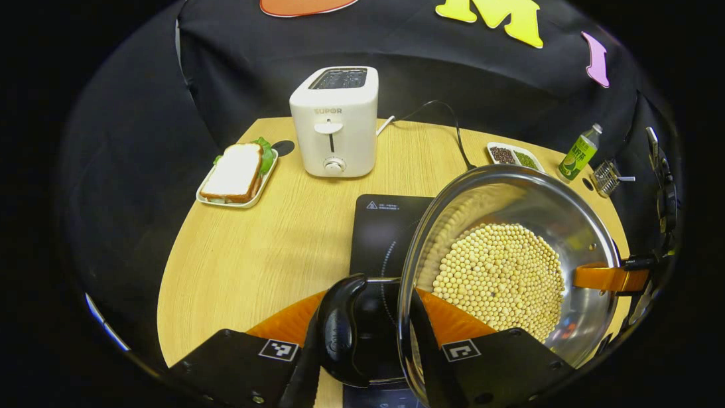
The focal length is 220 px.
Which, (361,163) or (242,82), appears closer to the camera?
(361,163)

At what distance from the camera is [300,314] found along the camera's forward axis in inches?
3.87

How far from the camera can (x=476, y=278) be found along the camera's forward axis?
160mm

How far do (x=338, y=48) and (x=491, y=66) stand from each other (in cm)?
38.9

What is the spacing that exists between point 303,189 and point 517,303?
33.5 centimetres

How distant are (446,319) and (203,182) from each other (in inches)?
16.12

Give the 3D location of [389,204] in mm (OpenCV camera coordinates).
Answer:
(34, 0, 260)

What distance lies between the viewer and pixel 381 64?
403 millimetres

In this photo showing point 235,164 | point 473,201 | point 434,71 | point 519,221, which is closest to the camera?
point 473,201

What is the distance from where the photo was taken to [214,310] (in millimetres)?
201

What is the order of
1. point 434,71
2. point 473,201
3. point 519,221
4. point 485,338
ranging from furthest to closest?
point 434,71 → point 519,221 → point 473,201 → point 485,338

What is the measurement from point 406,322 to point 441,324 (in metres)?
0.018

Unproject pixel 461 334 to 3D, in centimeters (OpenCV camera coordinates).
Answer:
(4.3, 6.7, 7.0)

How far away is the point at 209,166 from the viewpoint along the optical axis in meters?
0.552

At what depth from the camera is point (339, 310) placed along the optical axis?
0.099 m

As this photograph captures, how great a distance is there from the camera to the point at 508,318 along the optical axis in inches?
5.16

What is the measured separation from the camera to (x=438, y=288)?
15.7cm

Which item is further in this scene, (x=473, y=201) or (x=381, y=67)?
(x=381, y=67)

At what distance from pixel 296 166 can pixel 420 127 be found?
297 mm

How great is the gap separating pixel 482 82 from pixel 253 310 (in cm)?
70.9

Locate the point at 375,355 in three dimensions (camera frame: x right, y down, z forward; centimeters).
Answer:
(0.7, 13.8, 12.9)

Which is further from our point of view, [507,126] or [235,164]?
[507,126]

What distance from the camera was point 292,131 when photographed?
1.435 ft
